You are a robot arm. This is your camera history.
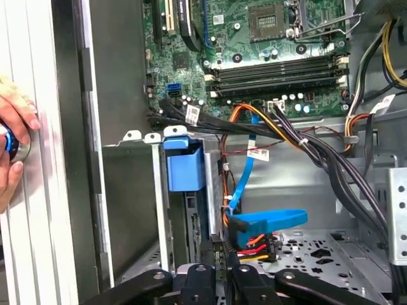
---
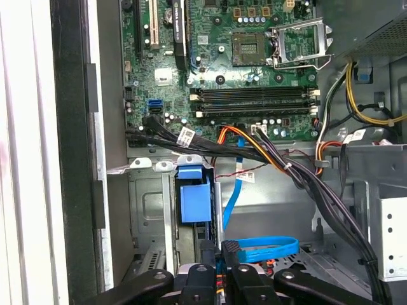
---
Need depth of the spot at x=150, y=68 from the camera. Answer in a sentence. The spot at x=150, y=68 has a depth from the camera of 31.4 centimeters.
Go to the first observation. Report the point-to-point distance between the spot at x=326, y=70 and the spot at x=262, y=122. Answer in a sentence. The 3D distance between the spot at x=326, y=70 and the spot at x=262, y=122 comes to 10.1 centimeters.
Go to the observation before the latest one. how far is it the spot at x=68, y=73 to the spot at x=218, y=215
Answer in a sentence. The 3D distance between the spot at x=68, y=73 and the spot at x=218, y=215 comes to 16.2 centimeters.
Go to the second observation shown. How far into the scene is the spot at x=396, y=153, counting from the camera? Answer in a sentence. The z-distance from the camera to the spot at x=396, y=153 is 20.3 centimeters.
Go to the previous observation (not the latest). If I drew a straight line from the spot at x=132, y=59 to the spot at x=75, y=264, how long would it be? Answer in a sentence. The segment joining the spot at x=132, y=59 and the spot at x=75, y=264 has a length of 21.7 centimeters.
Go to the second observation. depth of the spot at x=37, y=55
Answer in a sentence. The depth of the spot at x=37, y=55 is 32.6 centimeters.
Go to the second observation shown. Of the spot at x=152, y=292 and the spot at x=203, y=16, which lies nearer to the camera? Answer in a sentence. Between the spot at x=203, y=16 and the spot at x=152, y=292, the nearer to the camera turns out to be the spot at x=152, y=292.
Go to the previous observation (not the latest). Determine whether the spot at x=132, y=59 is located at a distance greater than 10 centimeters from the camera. Yes
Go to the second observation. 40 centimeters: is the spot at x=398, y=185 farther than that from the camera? No
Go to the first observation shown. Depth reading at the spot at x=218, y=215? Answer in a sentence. The estimated depth of the spot at x=218, y=215 from the camera is 21.9 centimeters.
